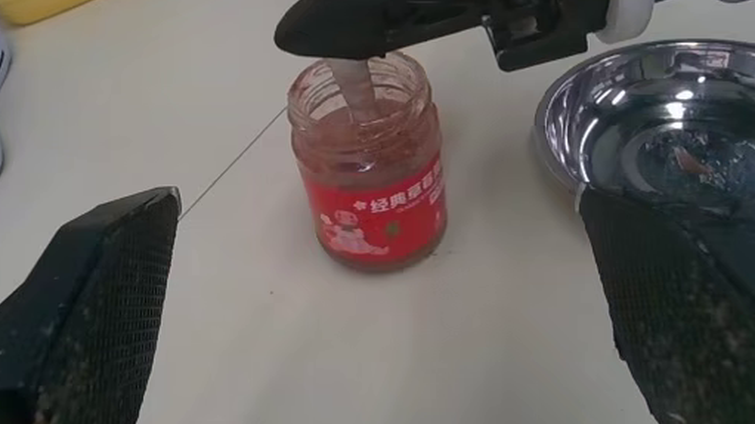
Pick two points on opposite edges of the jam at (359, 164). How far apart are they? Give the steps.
Physical size ≈ 5.3 cm
Endpoints: (299, 170), (440, 156)
Apparent size = sqrt((440 - 299)^2 + (170 - 156)^2) = 142 px
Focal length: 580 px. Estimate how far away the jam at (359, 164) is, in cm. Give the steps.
Distance from the camera = focal length * physical size / apparent size = 580 * 5.3 / 142 = 21.6 cm
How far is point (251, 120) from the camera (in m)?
0.35
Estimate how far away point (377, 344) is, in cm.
22.1
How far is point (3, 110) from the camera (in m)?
0.43
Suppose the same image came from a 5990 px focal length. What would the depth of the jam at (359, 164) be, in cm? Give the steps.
Distance from the camera = focal length * physical size / apparent size = 5990 * 5.3 / 142 = 223.6 cm
